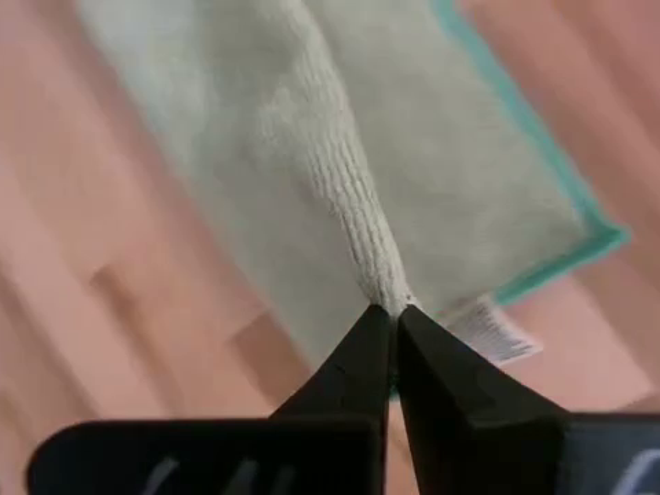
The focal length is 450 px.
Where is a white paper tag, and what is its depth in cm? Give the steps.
Pixel: (477, 322)
Edges: (462, 306), (519, 358)
Apparent span = sqrt((519 - 462)^2 + (358 - 306)^2) = 77 px
Real span ≈ 2.8 cm
Distance = focal length * real span / apparent span = 450 * 2.8 / 77 = 16.4 cm
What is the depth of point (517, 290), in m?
0.159
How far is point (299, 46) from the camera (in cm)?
16.7
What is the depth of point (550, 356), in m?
0.159
